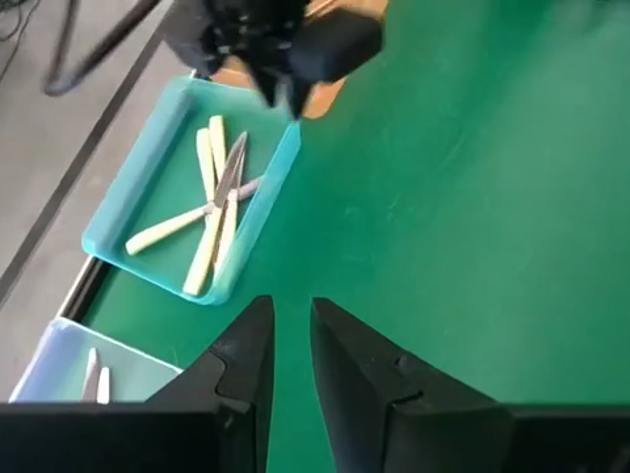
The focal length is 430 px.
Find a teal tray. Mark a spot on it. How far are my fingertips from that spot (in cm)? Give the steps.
Where the fingertips would meet: pixel (292, 314), depth ~ 11.0 cm
Teal tray: pixel (154, 191), depth ~ 57.1 cm
Forward = object depth - fingertip depth = 57.1 - 11.0 = 46.1 cm
Right of the fingertips ~ -14.3 cm
Down from the fingertips ~ -8.5 cm
Straight-line distance = sqrt(forward**2 + right**2 + down**2) = sqrt(46.1**2 + (-14.3)**2 + (-8.5)**2) = 49.0 cm
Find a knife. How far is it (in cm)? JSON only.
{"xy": [198, 271], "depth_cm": 49.6}
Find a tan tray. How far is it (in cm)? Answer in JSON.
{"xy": [230, 78], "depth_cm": 53.2}
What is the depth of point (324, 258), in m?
0.47
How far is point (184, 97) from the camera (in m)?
0.56
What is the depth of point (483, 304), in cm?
40.8
